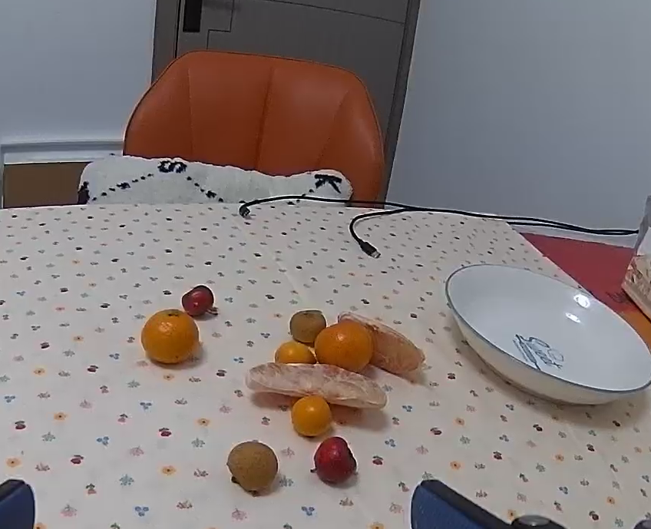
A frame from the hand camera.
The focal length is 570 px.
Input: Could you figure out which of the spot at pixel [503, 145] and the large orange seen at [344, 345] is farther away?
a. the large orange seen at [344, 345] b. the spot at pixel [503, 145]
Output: b
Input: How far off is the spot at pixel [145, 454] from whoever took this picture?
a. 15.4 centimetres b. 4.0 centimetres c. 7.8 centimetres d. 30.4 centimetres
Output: d
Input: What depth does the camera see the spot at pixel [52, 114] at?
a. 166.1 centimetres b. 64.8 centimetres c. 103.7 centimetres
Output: a
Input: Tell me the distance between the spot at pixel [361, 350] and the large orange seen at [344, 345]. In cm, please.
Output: 1.3 centimetres
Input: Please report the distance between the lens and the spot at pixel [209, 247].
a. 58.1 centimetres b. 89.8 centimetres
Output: a
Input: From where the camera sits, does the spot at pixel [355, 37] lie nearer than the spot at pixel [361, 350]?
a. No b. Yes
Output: a
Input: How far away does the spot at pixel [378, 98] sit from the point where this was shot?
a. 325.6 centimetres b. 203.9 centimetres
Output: b
